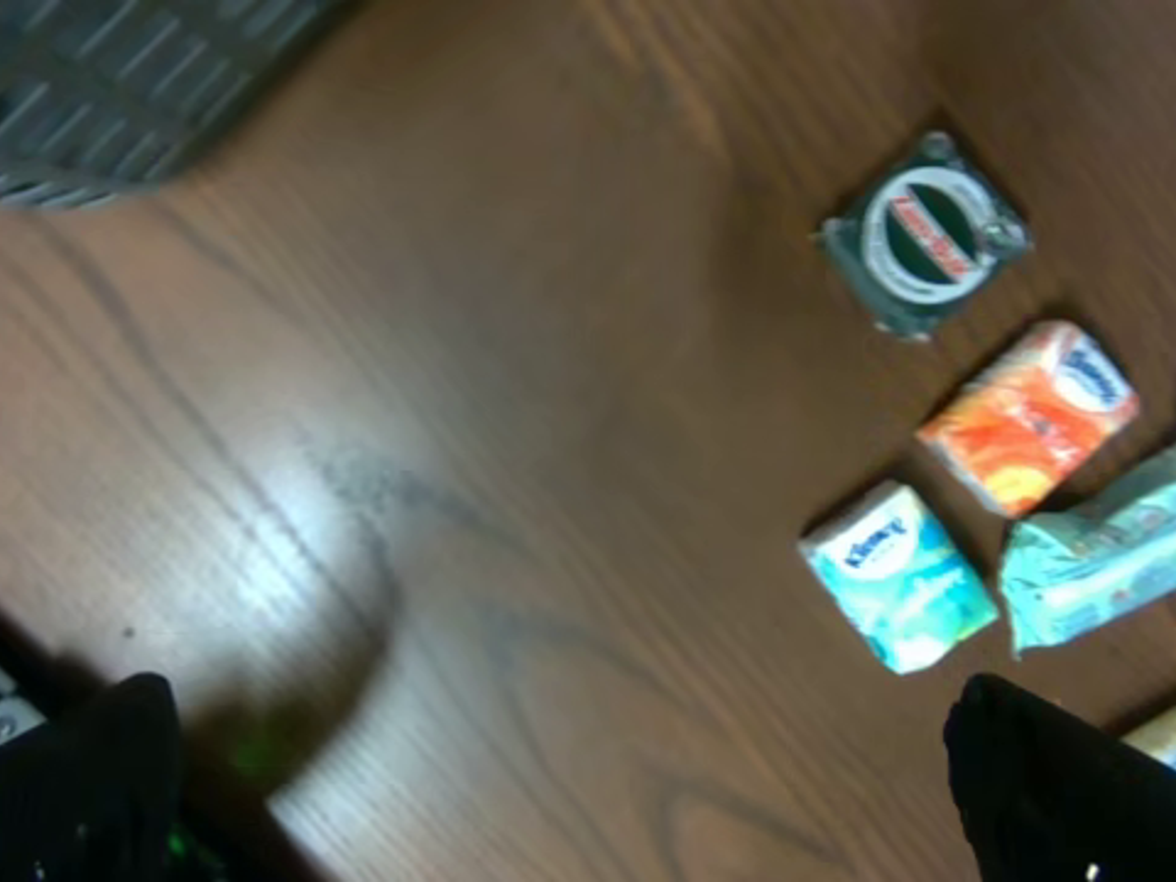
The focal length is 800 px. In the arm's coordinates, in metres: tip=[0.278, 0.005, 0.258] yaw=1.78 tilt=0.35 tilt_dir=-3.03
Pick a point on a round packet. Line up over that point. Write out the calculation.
Round packet: pixel (922, 233)
Where the gripper would land: (534, 453)
Gap right in the image: about 0.157 m
Gap up in the image: about 0.095 m
Image right, in the arm's axes = (cos(yaw), sin(yaw)) = (cos(1.78), sin(1.78)) = (-0.208, 0.978)
Image up, in the arm's axes = (-sin(yaw), cos(yaw)) = (-0.978, -0.208)
Move = gap right * image right + gap up * image up = 0.157 * (-0.208, 0.978) + 0.095 * (-0.978, -0.208) = (-0.126, 0.134) m
New position = tip + move = (0.278, 0.005) + (-0.126, 0.134) = (0.152, 0.139) m
Distance to move = sqrt((-0.126)^2 + 0.134^2) = 0.184 m
Lined up before the move (within 0.02 m)? 0.184 >= 0.02, so no
